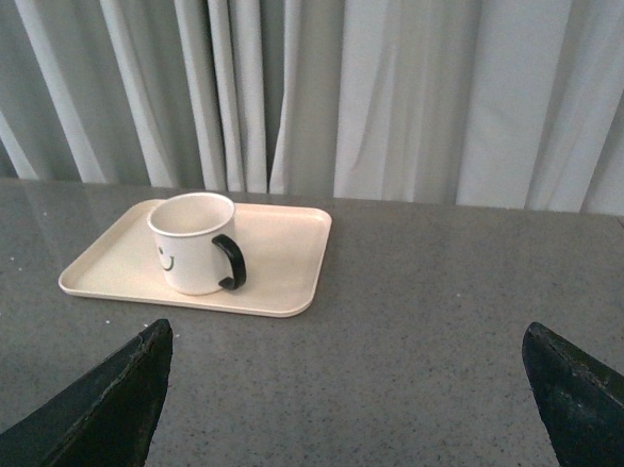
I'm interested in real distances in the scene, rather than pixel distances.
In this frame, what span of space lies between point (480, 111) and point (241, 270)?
385mm

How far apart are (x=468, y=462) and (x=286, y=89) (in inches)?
19.49

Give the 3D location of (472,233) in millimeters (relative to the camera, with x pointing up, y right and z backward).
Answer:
(0, 224, -590)

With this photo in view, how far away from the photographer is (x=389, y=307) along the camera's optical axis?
46.1cm

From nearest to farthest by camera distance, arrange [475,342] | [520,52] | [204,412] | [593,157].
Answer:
[204,412] < [475,342] < [520,52] < [593,157]

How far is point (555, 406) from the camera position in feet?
0.284

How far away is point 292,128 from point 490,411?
458mm

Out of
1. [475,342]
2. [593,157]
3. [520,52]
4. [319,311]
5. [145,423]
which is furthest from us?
[593,157]

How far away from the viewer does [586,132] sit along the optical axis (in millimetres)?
546

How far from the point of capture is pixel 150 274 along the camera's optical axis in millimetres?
516

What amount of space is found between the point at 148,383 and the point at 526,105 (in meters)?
0.585

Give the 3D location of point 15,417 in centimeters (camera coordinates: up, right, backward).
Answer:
(-15.6, -25.2, -35.5)

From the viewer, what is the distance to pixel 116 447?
0.075 meters

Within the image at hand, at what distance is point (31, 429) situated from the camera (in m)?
0.064

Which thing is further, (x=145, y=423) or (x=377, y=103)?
(x=377, y=103)

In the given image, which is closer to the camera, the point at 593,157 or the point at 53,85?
the point at 593,157

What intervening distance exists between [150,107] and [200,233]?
1.093ft

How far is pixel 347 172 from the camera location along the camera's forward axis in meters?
0.656

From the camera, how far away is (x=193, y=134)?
701 mm

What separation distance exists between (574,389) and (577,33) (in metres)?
0.556

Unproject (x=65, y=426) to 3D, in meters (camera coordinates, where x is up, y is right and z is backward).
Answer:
(-0.030, -0.038, -0.065)

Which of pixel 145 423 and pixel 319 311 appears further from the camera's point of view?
pixel 319 311

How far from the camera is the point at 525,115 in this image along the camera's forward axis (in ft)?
1.805
